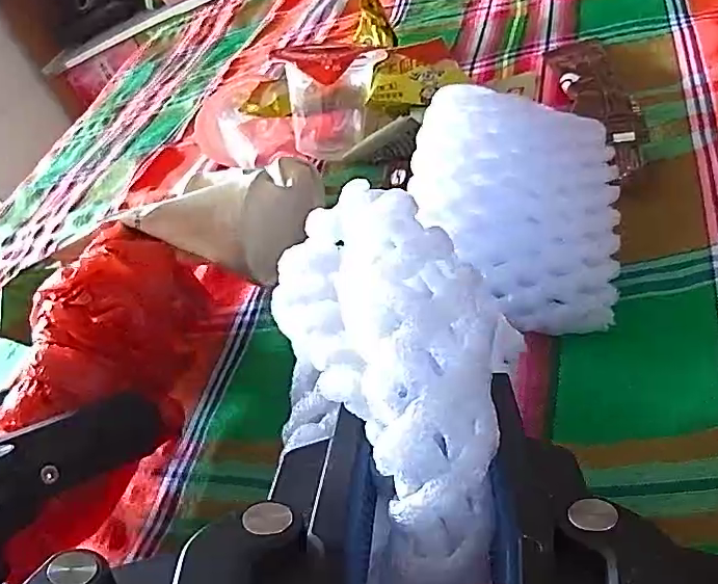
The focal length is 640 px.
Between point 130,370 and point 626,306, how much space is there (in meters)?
0.14

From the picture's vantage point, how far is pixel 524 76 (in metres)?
0.25

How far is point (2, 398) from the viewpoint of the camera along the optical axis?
18.5cm

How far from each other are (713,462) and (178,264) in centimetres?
16.1

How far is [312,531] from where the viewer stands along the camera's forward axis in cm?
8.2

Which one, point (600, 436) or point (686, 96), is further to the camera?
point (686, 96)

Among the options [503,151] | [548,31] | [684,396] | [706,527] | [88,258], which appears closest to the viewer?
[706,527]

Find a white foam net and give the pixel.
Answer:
(395, 349)

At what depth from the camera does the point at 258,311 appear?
228 millimetres

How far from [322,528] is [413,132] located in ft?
0.60

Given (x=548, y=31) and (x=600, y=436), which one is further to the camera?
(x=548, y=31)

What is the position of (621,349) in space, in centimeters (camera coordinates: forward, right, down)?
(15.2, 6.6, 1.5)

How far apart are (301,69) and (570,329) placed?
13.3cm

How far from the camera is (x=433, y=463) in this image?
0.09 m

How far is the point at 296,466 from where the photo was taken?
9.6 cm

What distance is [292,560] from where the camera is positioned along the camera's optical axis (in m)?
0.08

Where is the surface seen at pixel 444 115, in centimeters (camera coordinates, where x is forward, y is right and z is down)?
(16.7, 2.3, -4.7)

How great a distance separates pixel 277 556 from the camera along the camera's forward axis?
0.08m
